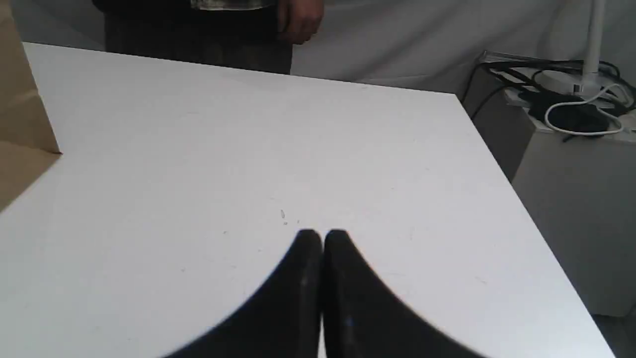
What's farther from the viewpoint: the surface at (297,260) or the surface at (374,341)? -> The surface at (297,260).
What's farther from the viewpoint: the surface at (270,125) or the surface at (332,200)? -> The surface at (270,125).
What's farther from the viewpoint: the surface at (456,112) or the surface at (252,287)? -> The surface at (456,112).
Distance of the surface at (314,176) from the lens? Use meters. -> Roughly 0.387 m.
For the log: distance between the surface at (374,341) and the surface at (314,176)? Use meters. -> Roughly 0.323 m.
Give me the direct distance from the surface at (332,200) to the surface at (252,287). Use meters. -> Roughly 0.109 m.
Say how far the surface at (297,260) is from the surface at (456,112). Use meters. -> Roughly 0.485 m.
